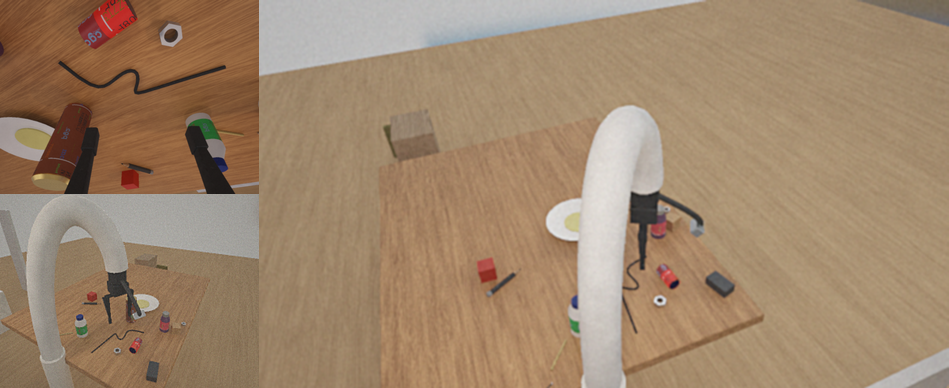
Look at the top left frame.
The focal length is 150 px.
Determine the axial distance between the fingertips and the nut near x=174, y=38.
11.5 centimeters
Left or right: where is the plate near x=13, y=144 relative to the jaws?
left
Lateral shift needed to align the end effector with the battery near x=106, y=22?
3.4 centimeters to the left
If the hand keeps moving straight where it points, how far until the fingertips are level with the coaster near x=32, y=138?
12.4 centimeters
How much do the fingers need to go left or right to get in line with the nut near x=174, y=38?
4.7 centimeters to the right
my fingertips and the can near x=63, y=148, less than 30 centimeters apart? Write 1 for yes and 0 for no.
1
